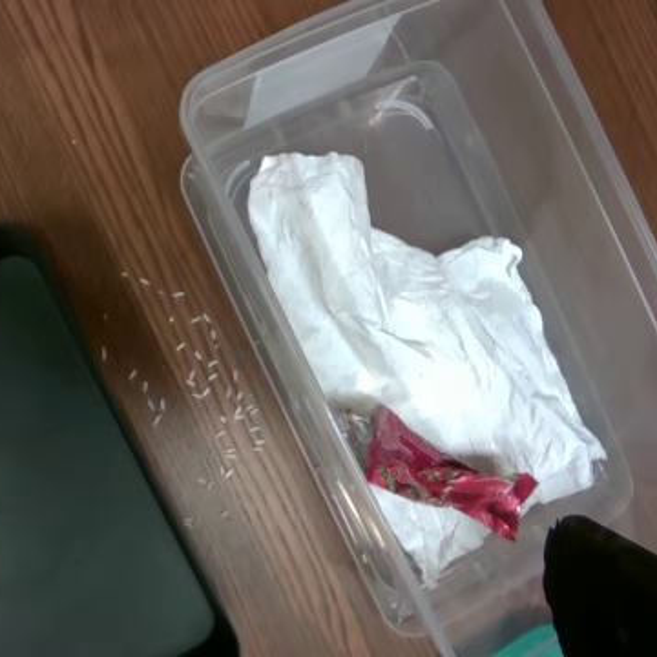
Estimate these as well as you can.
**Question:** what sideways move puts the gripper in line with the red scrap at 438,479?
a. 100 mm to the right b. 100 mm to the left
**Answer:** a

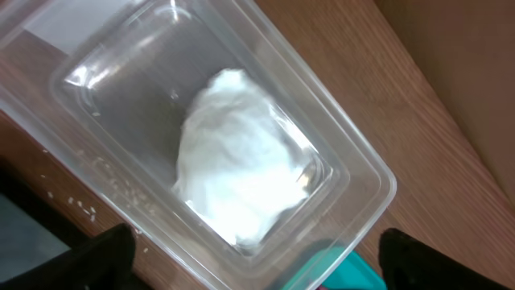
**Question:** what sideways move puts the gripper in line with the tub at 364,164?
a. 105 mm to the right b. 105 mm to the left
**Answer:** a

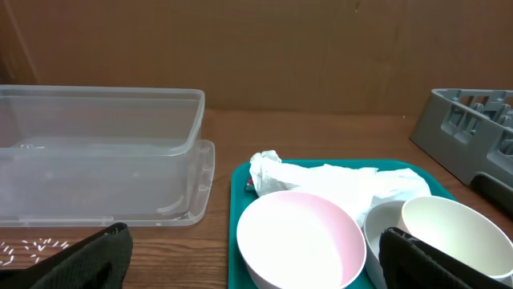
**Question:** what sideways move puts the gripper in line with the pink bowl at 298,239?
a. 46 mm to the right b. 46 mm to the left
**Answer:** a

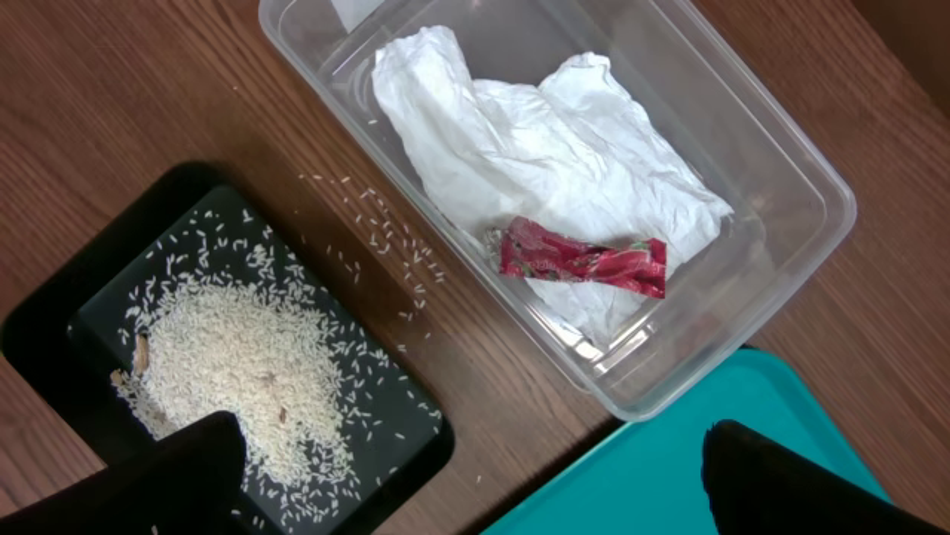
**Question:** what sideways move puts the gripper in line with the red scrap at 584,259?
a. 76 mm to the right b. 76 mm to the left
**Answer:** a

